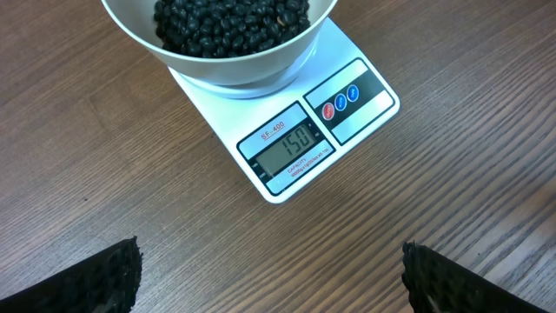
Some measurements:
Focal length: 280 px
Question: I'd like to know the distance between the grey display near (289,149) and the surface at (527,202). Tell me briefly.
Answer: That's roughly 22.3 cm.

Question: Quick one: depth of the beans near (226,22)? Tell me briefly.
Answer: I'd say 21.7 cm.

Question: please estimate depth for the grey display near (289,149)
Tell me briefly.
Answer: Somewhere near 24.1 cm.

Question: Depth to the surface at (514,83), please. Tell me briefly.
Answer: Around 28.2 cm.

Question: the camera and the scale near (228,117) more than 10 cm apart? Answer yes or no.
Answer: Yes

